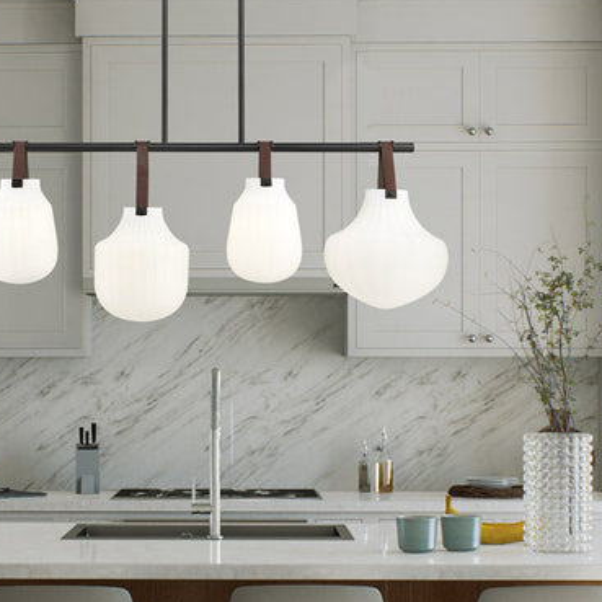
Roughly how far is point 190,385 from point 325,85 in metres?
1.37

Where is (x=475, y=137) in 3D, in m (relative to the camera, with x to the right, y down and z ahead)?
(0.70, -0.65, 4.98)

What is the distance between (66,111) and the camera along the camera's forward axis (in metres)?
4.85

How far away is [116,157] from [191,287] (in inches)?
23.8

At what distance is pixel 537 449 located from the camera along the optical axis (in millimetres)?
3149

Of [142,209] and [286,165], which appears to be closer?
[142,209]

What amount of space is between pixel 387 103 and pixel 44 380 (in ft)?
6.01

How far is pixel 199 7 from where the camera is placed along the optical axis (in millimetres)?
4780

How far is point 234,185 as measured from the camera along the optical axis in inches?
187

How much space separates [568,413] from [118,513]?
206 centimetres

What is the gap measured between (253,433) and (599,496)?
4.69 ft

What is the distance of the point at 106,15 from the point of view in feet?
15.5

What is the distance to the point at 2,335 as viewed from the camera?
478 cm

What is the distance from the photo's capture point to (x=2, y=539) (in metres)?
3.20

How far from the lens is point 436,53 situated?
4996mm

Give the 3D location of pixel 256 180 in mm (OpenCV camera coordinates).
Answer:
(-104, -280, 2835)

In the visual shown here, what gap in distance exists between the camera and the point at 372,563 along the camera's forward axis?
283cm

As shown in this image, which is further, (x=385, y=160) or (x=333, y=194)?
(x=333, y=194)

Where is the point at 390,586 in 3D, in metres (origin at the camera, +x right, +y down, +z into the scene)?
(0.24, 0.76, 3.18)

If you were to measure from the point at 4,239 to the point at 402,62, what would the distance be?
2.61 metres

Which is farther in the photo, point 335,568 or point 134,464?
point 134,464
